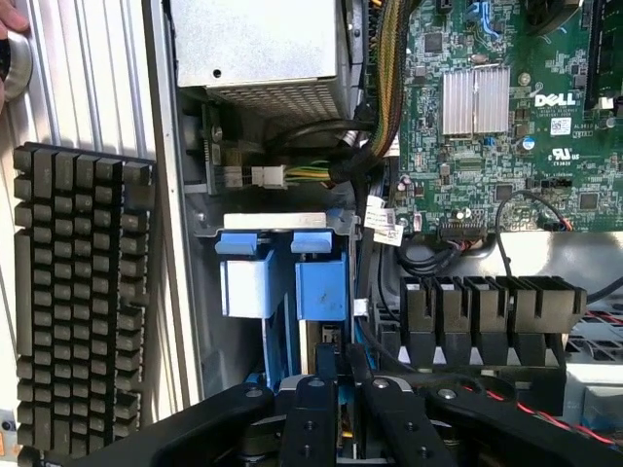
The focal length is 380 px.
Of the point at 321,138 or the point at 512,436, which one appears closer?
the point at 512,436

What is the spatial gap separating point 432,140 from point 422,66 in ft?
0.172

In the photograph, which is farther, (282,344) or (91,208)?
(91,208)

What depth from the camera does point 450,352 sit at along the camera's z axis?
0.224 m

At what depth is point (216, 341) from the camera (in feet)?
0.646

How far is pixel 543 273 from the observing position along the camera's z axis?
298 mm

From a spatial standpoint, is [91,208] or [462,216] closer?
[462,216]

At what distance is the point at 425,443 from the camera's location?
0.076m

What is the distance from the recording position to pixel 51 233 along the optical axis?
32.4 cm

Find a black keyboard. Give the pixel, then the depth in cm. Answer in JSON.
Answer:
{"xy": [78, 291], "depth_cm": 32.9}

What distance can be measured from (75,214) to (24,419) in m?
0.216

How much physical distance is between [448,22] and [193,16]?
0.197m

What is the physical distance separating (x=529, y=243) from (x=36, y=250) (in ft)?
1.341

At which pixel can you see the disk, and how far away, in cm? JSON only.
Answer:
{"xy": [322, 291], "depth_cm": 16.8}

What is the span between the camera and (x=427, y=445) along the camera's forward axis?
7.5 cm

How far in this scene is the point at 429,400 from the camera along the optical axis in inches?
3.84

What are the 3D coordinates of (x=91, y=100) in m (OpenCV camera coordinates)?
(-0.193, -0.121, 0.334)

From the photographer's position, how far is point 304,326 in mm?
178

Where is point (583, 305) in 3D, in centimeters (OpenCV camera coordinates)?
(15.4, 3.8, 21.4)
